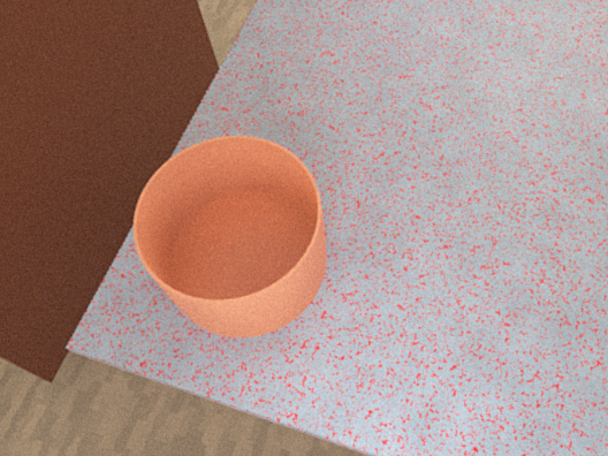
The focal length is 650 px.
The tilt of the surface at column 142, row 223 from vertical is 1 deg.
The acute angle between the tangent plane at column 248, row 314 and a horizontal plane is 89 deg.
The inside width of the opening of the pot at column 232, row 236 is 227 millimetres.
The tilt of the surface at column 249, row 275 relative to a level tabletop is 0 deg.
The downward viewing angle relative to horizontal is 64 deg.
